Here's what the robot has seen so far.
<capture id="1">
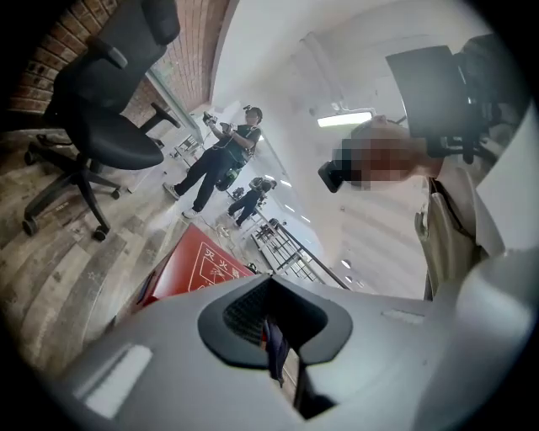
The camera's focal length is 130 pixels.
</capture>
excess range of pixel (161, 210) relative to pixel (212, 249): 28.7 in
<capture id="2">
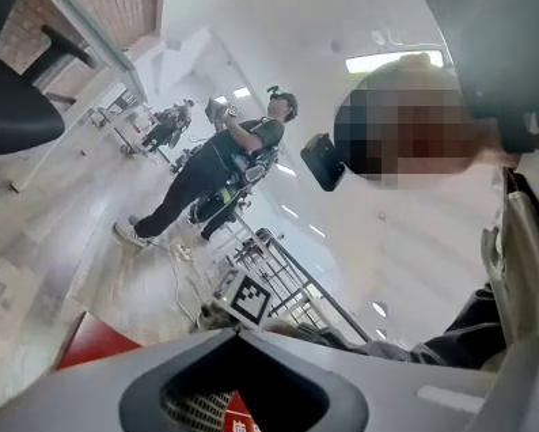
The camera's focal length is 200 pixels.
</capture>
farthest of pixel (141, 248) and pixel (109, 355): pixel (141, 248)
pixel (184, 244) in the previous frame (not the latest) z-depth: 7.5 in
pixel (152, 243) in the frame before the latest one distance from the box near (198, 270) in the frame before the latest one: 32.9 in
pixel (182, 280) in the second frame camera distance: 61.4 in
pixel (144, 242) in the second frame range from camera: 55.0 in
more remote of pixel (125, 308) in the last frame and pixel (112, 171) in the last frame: pixel (112, 171) in the last frame
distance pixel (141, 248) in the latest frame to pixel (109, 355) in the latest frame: 57.8 in
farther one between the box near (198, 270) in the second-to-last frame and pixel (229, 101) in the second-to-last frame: pixel (229, 101) in the second-to-last frame
